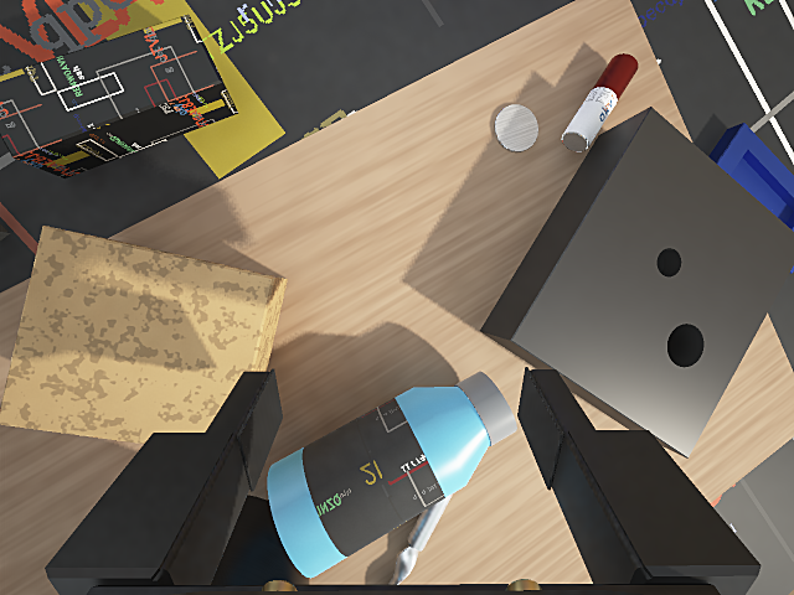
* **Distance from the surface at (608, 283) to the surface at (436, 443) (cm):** 10.4
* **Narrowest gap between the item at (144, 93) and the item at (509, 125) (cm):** 12.2
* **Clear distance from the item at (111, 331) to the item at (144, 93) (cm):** 3.1
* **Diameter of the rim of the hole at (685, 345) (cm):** 2.1
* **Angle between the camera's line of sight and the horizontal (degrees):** 79
